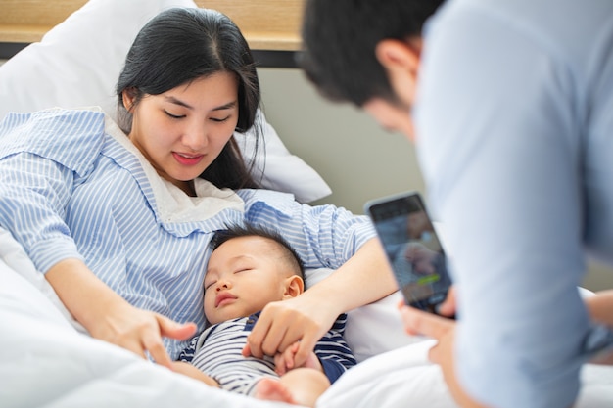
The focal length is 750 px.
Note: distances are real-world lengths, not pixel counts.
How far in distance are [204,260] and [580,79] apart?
3.13 ft

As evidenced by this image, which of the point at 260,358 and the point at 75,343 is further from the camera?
the point at 260,358

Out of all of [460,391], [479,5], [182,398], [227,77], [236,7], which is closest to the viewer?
[479,5]

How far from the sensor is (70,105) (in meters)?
1.65

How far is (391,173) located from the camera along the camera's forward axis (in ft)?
6.35

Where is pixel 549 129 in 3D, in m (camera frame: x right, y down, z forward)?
(0.18, -0.05, 0.55)

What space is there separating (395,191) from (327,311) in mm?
773

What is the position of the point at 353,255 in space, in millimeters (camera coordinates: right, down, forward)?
(89, 100, 1443)

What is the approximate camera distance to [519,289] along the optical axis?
0.55m

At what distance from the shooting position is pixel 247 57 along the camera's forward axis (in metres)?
1.49

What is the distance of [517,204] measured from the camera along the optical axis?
0.55 m

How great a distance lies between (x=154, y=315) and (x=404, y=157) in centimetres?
101

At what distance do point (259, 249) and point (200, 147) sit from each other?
220mm

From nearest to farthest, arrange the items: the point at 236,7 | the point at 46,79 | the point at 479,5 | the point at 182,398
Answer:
1. the point at 479,5
2. the point at 182,398
3. the point at 46,79
4. the point at 236,7

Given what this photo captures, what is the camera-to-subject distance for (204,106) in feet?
4.51

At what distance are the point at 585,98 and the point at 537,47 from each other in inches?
2.1

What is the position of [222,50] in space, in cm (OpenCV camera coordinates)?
(-16, -29, 142)

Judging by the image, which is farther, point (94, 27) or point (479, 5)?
point (94, 27)

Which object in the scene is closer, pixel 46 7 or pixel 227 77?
pixel 227 77

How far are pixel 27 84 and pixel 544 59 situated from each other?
1.36 m

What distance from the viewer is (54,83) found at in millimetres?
1671

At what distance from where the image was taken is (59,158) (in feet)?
4.42

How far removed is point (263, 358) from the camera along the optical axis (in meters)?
1.20
